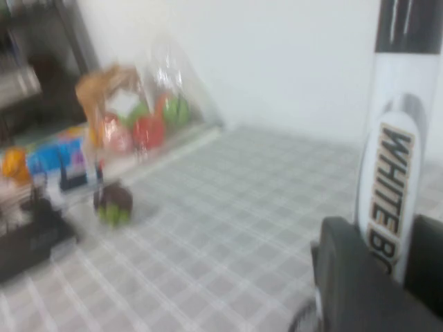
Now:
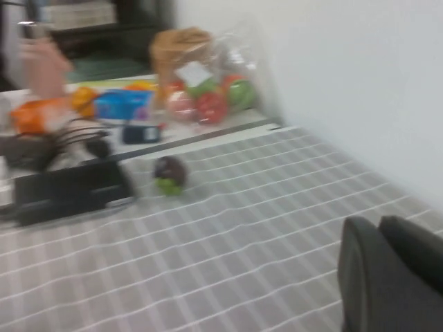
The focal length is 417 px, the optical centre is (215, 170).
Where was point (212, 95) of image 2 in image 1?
[146, 118]
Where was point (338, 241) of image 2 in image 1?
[305, 213]
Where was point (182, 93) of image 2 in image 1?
[115, 127]
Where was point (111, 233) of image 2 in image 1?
[58, 283]
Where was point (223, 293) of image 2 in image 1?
[191, 304]
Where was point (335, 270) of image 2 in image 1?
[309, 241]
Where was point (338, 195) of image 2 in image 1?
[295, 171]
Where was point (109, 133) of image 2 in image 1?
[44, 187]
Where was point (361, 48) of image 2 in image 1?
[269, 19]
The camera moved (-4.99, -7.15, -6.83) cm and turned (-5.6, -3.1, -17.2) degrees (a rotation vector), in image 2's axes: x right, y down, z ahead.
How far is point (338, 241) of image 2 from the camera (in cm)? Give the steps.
Match in image 1: (305, 213)
Lens distortion: small
Without the rotation = (305, 213) rotated by (5.6, 3.1, 17.2) degrees = (317, 201)
Parallax in y = 201 - 241 = -40 px
Pixels from centre = 201 - 170 = 31 px
Depth = (focal length * move down - pixels from centre * move ahead) / parallax = (417 * (-7.15) - 31 * (-6.83)) / (-40) = (-2981.55 - (-211.73)) / (-40) = -2769.82 / (-40) = 69.2 cm
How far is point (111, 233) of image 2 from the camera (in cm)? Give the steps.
Match in image 1: (58, 283)
Lens distortion: small
Without the rotation = (58, 283) rotated by (5.6, 3.1, 17.2) degrees = (66, 193)
Parallax in x = 66 - 111 = -45 px
Pixels from centre = 66 - 215 = -149 px
Depth = (focal length * move right - pixels from centre * move ahead) / parallax = (417 * (-4.99) - (-149) * (-6.83)) / (-45) = (-2080.83 - 1017.67) / (-45) = -3098.5 / (-45) = 68.9 cm
